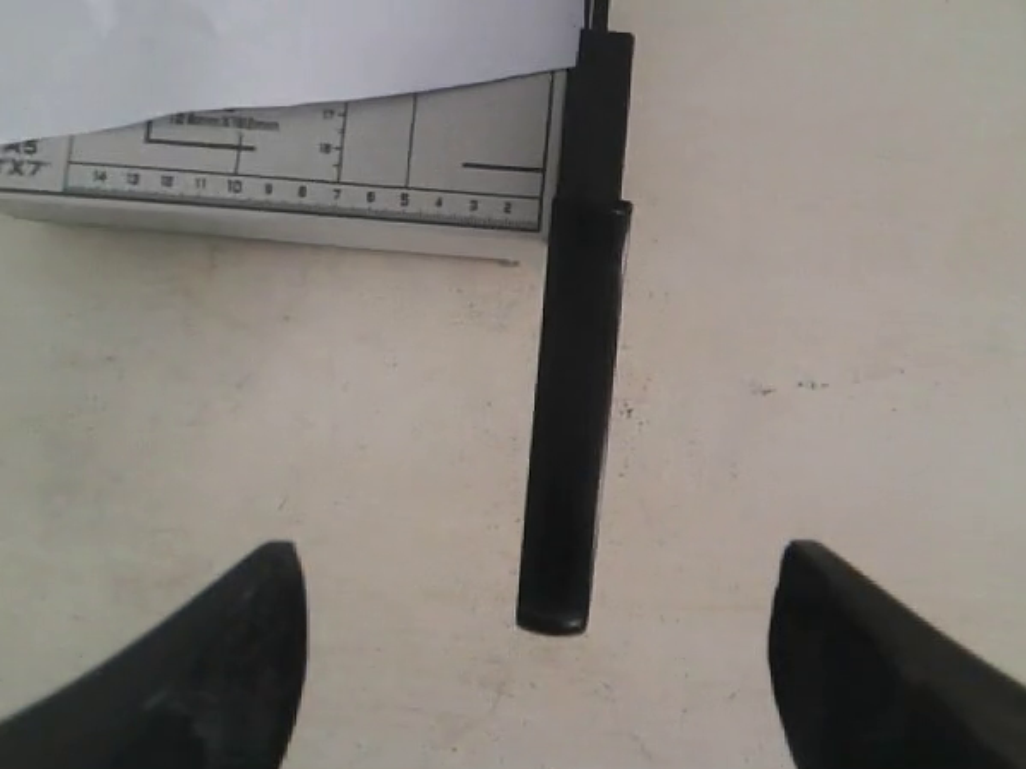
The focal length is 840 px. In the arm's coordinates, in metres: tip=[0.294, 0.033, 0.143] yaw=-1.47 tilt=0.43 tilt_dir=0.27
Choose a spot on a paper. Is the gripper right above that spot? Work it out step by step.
Paper: pixel (86, 64)
Spot straight below the gripper: (562, 530)
Error right in the picture ≈ -0.146 m
Error up in the picture ≈ 0.131 m
Picture right, in the arm's axes = (cos(yaw), sin(yaw)) = (cos(-1.47), sin(-1.47)) = (0.101, -0.995)
Picture up, in the arm's axes = (-sin(yaw), cos(yaw)) = (0.995, 0.101)
Move = error right × picture right + error up × picture up = -0.146 × (0.101, -0.995) + 0.131 × (0.995, 0.101) = (0.116, 0.159) m
Target = tip + move = (0.294, 0.033) + (0.116, 0.159) = (0.410, 0.192) m
Distance to move = √(0.116² + 0.159²) = 0.197 m
Lined up (within 0.02 m)? 0.197 ≥ 0.02, so no
